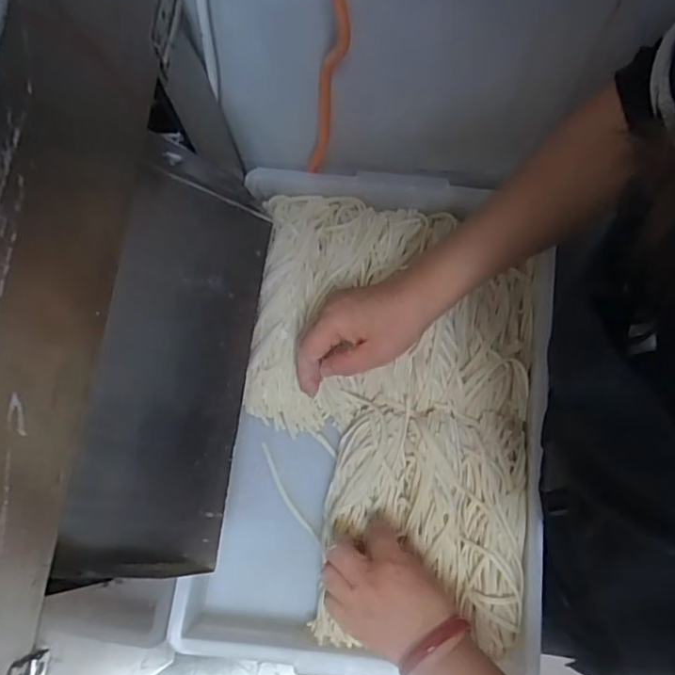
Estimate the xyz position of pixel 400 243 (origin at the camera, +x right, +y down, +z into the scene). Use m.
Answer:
(0.060, -0.083, 0.529)

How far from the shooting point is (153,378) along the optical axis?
1.351 ft

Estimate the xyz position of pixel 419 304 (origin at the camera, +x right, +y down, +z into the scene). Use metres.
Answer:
(0.059, -0.022, 0.403)

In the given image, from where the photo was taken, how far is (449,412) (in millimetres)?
484

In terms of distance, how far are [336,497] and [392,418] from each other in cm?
8.1

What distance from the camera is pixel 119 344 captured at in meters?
0.402

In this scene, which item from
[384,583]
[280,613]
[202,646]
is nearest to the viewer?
[384,583]

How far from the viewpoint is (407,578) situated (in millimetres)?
378

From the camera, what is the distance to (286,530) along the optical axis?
0.482m

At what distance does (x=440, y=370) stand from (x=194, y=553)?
0.809ft

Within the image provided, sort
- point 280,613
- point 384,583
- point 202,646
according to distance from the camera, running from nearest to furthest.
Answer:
point 384,583 → point 202,646 → point 280,613

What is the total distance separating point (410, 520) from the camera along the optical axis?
44.9 cm

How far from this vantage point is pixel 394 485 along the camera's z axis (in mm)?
463

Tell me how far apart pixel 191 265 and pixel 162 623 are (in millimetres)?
280

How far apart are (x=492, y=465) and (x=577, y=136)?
0.251m

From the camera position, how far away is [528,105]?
490 millimetres

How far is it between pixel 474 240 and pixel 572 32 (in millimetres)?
174

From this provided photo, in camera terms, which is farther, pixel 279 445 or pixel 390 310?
pixel 279 445

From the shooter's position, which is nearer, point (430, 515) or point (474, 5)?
point (474, 5)

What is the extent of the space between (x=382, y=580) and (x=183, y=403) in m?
0.192

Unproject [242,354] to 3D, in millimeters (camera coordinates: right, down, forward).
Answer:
(-74, 16, 459)

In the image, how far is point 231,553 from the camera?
0.480 m
